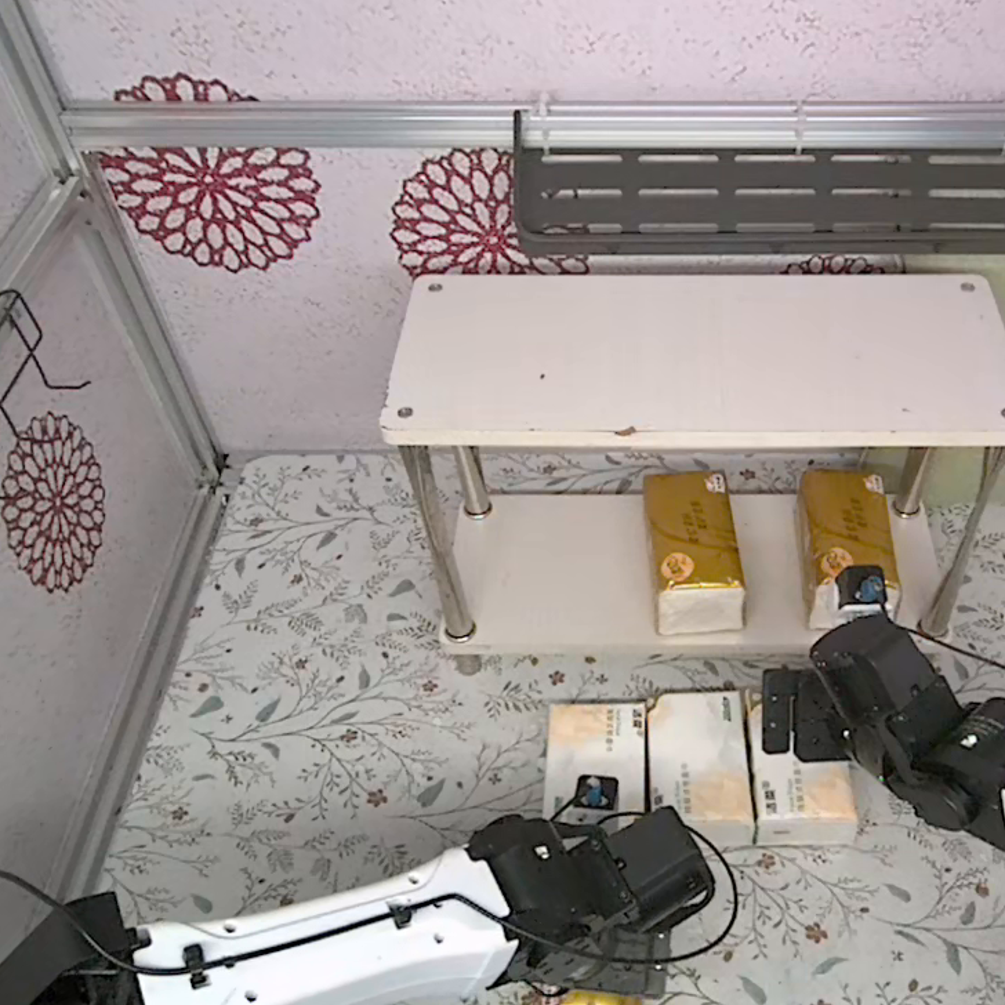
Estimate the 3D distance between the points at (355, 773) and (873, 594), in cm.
52.8
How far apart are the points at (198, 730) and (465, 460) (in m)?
0.372
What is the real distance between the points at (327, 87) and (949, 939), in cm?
93.9
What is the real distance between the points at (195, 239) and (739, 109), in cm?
56.6
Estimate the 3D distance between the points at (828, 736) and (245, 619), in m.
0.654
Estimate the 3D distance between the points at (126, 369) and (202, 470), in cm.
17.1
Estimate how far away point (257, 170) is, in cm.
100.0
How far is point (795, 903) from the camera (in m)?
0.897
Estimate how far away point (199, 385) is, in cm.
120.6
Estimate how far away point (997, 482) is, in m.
0.836
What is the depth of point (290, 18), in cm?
89.5
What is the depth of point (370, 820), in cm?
94.8
